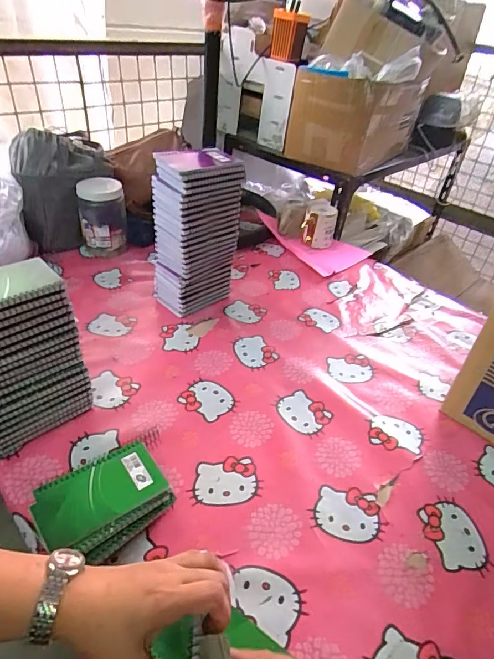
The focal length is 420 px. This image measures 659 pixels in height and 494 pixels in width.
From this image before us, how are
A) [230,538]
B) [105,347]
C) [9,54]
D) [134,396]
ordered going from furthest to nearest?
[9,54], [105,347], [134,396], [230,538]

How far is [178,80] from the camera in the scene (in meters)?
1.167

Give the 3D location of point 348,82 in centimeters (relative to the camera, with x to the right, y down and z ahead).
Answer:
(23.0, -56.2, 94.9)

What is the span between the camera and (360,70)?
0.958 meters

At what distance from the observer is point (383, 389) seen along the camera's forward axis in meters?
0.709

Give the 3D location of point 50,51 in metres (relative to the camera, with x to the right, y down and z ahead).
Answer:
(-0.423, -0.597, 0.895)

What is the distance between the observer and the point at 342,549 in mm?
489

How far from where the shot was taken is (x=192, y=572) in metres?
0.343

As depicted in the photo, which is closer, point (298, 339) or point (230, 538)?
point (230, 538)

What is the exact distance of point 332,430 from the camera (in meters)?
0.627

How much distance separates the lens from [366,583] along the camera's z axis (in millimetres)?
463

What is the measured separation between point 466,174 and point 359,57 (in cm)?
86.2

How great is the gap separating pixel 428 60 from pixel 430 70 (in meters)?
0.049

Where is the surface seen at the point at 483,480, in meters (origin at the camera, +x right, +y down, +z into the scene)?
(0.328, 0.210, 0.578)

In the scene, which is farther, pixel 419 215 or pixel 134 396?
pixel 419 215

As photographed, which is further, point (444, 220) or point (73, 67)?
point (444, 220)

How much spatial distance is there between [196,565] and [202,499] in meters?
0.170

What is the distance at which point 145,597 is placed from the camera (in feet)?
1.044

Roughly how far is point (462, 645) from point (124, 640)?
13.41 inches

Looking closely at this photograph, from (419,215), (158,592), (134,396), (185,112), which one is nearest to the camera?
(158,592)

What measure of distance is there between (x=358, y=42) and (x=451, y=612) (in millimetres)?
1128

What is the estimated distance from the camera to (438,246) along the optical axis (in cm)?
165.6

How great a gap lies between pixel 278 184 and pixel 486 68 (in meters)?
0.782
